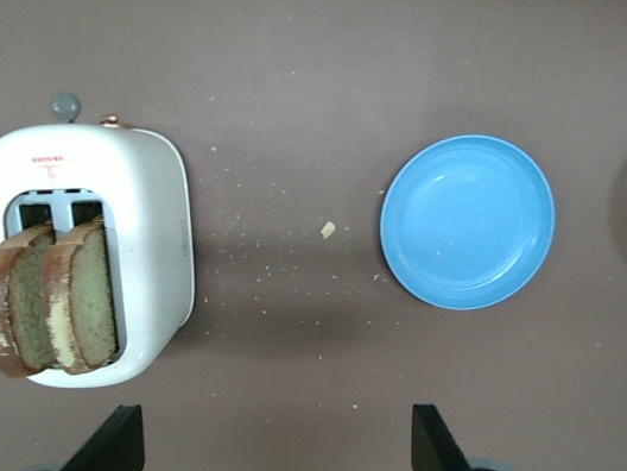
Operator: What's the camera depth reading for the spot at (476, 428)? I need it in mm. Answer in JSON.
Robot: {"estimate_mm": 584}
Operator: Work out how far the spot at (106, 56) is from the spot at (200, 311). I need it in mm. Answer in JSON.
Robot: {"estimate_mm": 301}
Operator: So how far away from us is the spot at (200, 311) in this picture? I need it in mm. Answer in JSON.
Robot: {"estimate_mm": 544}
